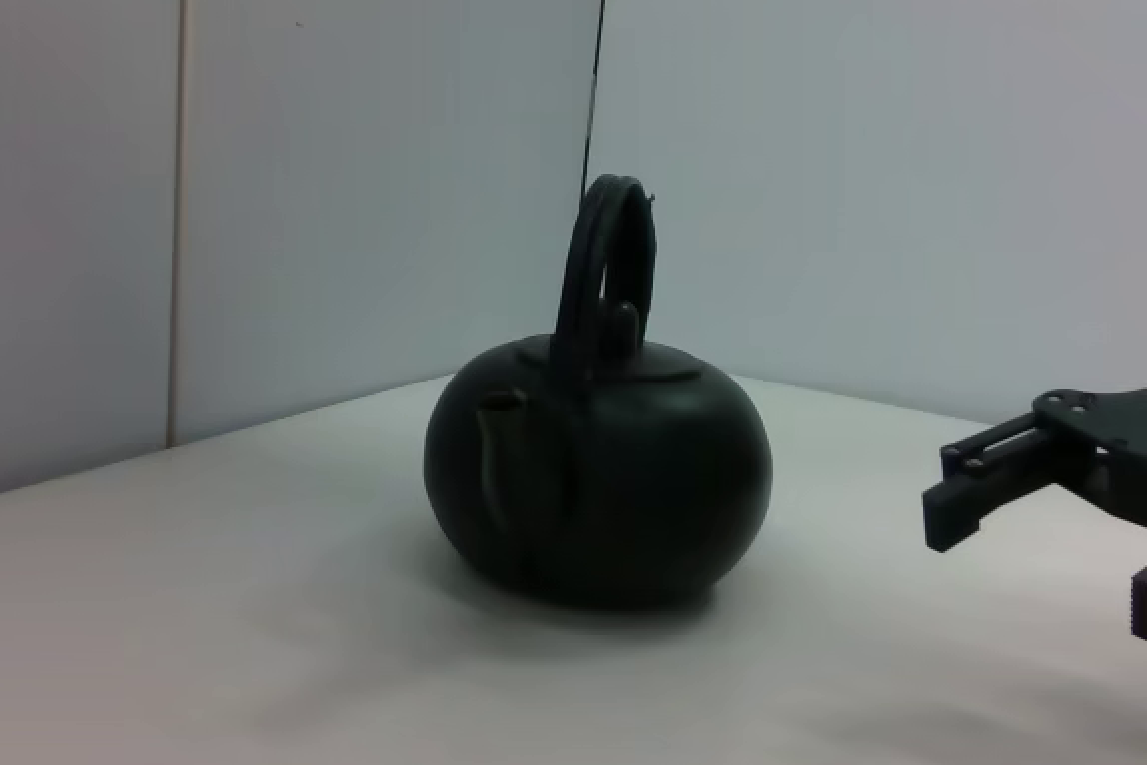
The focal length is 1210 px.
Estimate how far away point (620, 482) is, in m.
0.42
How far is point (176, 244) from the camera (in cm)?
57.8
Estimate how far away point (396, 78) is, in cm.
68.5
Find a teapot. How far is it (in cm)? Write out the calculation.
Pixel: (598, 478)
Opposite edges: (508, 341), (761, 523)
Apparent span = √((761 − 508)² + (523 − 341)²) = 312 px
Actual span ≈ 11.7 cm
Depth = focal length × actual span / apparent span = 1210 × 11.7 / 312 = 45.4 cm
